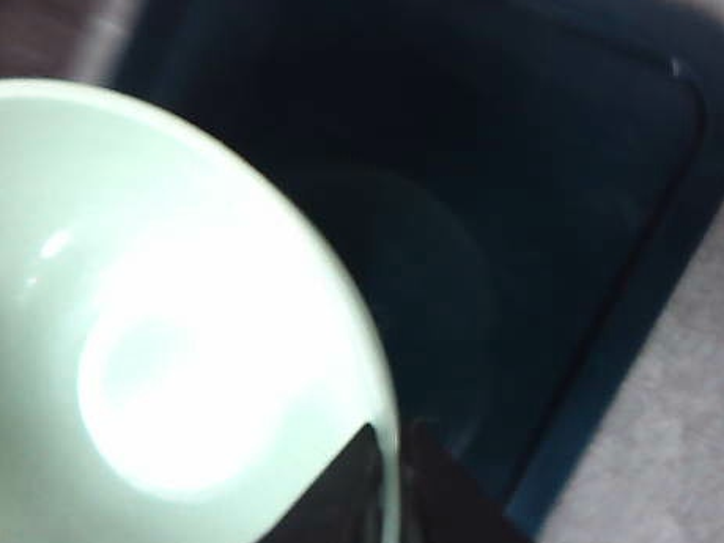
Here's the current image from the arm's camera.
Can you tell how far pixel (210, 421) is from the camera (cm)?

Looks like 16.9 cm.

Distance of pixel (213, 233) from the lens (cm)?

Around 15.1 cm.

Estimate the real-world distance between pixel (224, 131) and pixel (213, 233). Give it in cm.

The distance is about 5.6 cm.

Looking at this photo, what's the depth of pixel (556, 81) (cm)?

I'd say 17.2 cm.

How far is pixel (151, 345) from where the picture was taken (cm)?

Around 17.1 cm.

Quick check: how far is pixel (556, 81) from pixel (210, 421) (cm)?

11.6 cm or so.

